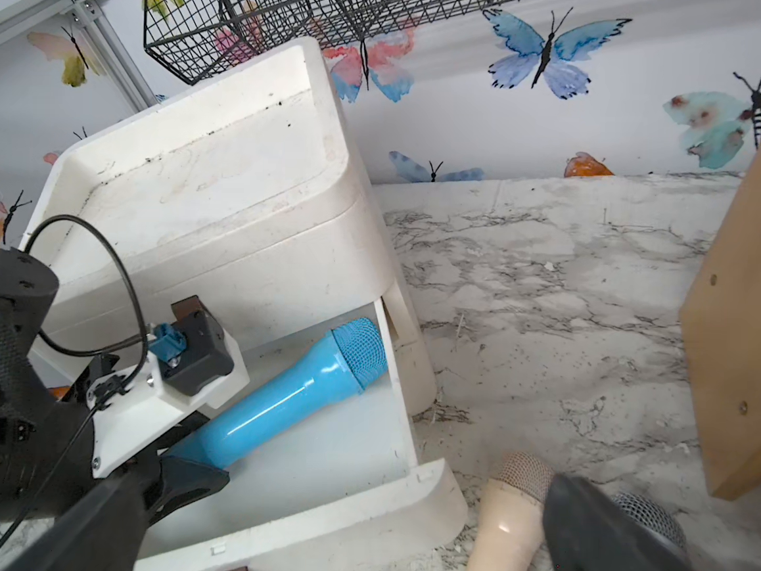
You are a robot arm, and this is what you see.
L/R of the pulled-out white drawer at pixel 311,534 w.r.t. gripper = left
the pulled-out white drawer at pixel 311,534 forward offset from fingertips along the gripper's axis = 3 inches
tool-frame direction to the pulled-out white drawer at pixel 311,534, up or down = down
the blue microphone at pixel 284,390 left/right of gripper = left
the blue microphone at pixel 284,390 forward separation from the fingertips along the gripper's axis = 6 inches
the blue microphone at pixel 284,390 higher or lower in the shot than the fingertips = higher
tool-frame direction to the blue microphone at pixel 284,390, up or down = down
